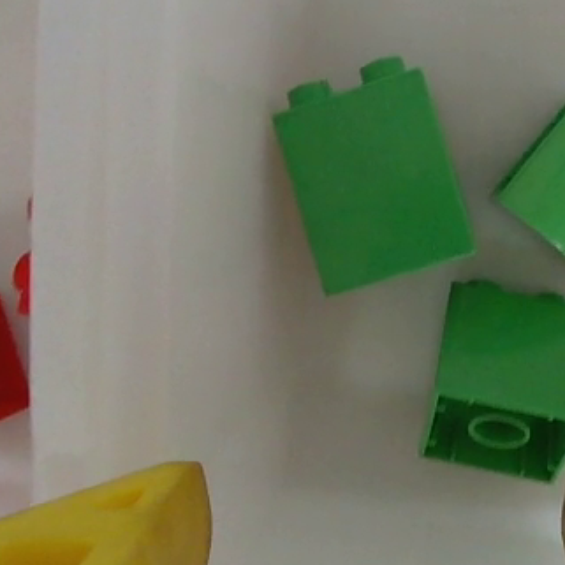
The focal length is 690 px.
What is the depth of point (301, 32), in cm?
16.5
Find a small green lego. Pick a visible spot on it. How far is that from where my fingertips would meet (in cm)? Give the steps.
Where the fingertips would meet: at (384, 498), depth ~ 9.3 cm
Small green lego: at (513, 395), depth ~ 13.8 cm
Forward = object depth - fingertip depth = 13.8 - 9.3 = 4.5 cm
Right of the fingertips ~ 2.6 cm
Down from the fingertips ~ -0.4 cm
Distance = sqrt(forward**2 + right**2 + down**2) = sqrt(4.5**2 + 2.6**2 + (-0.4)**2) = 5.2 cm
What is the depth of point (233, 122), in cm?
11.8
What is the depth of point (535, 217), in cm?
13.8
